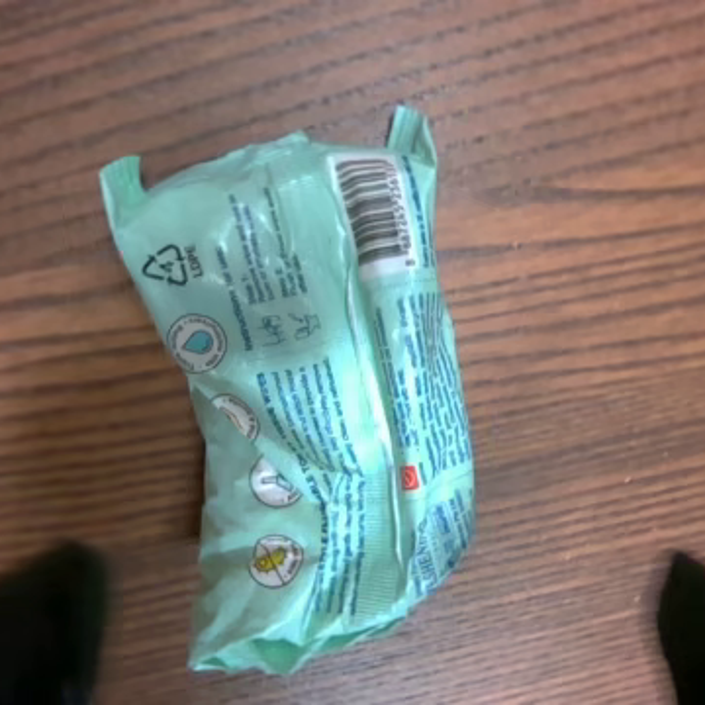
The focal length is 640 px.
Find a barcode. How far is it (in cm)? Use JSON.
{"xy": [367, 177], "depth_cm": 14.3}
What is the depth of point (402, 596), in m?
0.140
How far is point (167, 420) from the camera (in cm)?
16.5
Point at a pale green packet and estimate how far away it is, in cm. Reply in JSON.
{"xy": [277, 243], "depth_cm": 13.9}
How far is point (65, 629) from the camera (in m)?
0.084
